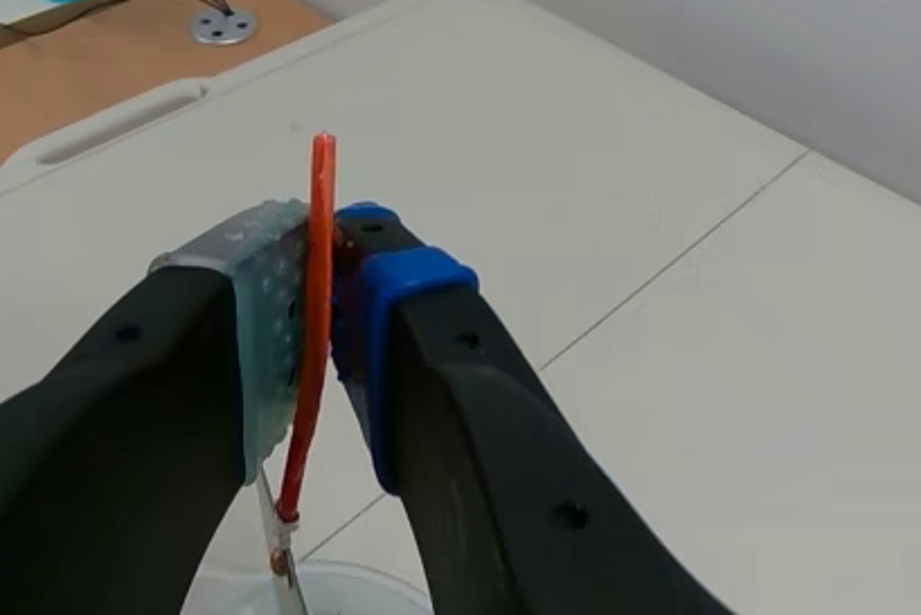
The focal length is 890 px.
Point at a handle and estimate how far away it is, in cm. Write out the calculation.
Position in the image: (163, 100)
Edge pixels: (2, 171), (206, 81)
Size in the image = sqrt((206 - 2)^2 + (171 - 81)^2) = 223 px
True size ≈ 12.8 cm
Depth = focal length * true size / size in the image = 890 * 12.8 / 223 = 51.1 cm
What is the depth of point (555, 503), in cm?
6.6
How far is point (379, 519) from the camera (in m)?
0.33
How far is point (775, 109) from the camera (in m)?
0.64
